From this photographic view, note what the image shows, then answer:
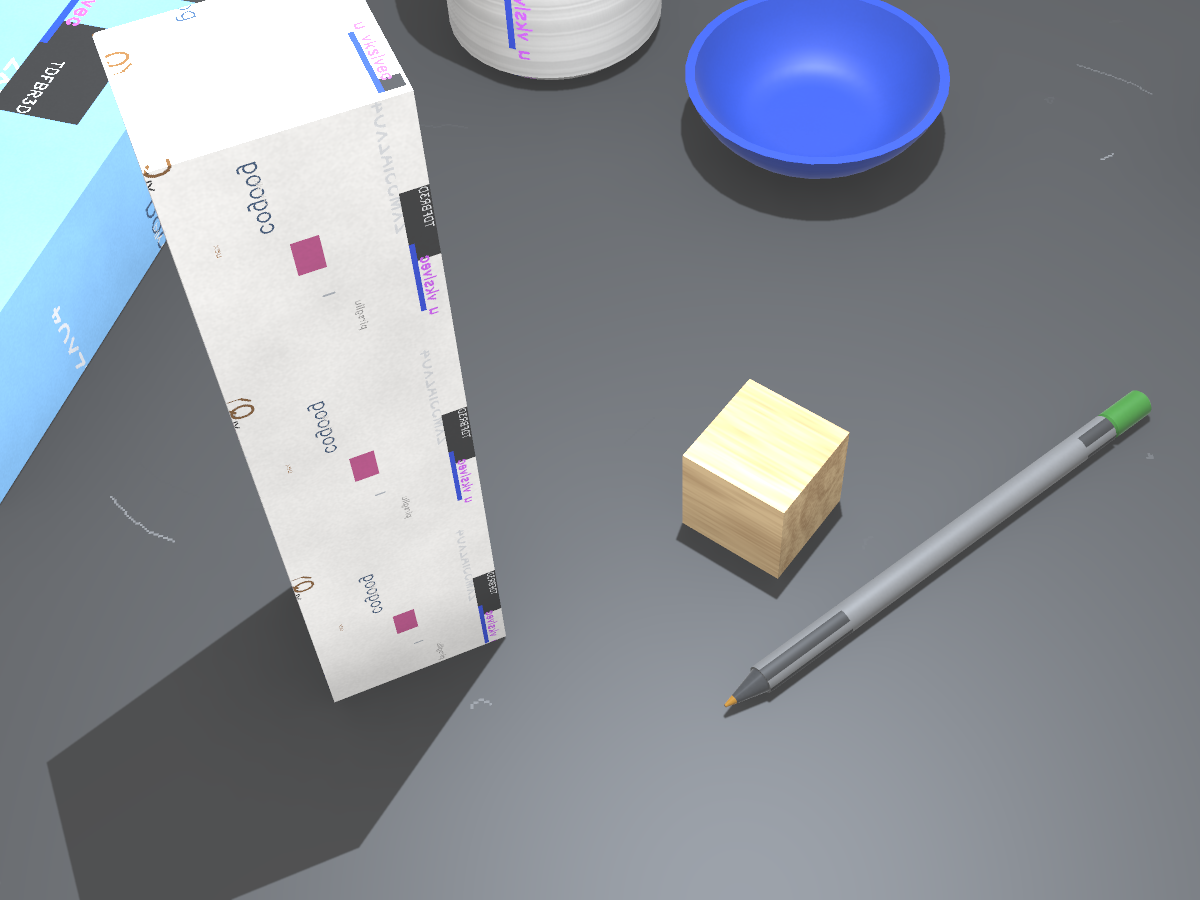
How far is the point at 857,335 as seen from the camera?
47.1 centimetres

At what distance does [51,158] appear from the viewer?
1.507 ft

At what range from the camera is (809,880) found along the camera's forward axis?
0.375 meters

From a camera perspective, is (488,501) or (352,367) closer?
(352,367)

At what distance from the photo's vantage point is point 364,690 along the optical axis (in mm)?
408

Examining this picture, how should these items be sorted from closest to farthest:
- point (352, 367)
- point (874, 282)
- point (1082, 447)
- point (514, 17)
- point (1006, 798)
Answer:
point (352, 367)
point (1006, 798)
point (1082, 447)
point (874, 282)
point (514, 17)

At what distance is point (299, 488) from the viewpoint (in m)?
0.337

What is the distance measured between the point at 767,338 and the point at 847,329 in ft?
0.077

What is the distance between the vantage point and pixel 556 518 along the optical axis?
43.7 cm

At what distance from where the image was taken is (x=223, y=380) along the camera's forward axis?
304 millimetres

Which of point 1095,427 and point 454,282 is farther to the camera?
point 454,282

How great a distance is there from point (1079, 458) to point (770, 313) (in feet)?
0.323

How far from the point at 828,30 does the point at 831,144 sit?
0.044 metres

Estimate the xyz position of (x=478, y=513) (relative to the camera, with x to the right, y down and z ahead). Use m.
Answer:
(-0.028, 0.014, 0.370)

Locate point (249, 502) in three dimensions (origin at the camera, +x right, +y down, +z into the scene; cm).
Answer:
(-9.6, 1.4, 44.4)

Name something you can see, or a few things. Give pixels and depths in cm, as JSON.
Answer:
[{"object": "bowl", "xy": [817, 83], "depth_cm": 53.0}, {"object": "pen", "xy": [940, 548], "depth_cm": 41.8}]

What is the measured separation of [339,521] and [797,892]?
0.443ft

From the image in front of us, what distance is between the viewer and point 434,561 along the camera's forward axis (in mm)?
377
